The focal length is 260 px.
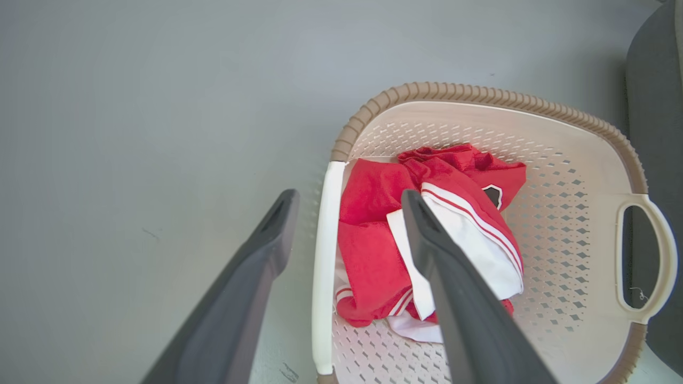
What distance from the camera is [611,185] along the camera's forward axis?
0.22 meters

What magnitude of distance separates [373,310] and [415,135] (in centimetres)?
16.0

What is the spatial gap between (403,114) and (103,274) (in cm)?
29.9

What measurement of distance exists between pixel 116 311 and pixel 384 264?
0.25 m

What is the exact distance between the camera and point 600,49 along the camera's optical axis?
42.5 centimetres

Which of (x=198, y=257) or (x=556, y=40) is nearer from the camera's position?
(x=198, y=257)

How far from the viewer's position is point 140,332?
237 millimetres

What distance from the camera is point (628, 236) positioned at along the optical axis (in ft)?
0.72

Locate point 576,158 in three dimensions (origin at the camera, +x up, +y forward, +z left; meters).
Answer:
(0.024, 0.237, -0.222)

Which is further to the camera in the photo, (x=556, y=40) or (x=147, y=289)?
(x=556, y=40)

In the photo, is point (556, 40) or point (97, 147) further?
point (556, 40)

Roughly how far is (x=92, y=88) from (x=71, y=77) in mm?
21

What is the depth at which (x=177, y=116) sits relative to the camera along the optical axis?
25.5 cm

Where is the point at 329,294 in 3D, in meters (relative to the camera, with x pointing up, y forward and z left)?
(-0.058, 0.134, 0.006)

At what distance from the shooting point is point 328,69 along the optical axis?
298mm

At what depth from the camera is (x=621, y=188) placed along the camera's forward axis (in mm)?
218

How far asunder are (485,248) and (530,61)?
31.8 cm

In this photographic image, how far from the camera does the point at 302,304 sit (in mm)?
278

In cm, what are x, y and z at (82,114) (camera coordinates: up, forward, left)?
(6.4, 23.2, 24.2)

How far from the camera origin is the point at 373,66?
1.026 feet

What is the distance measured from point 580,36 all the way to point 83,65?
2.259 ft
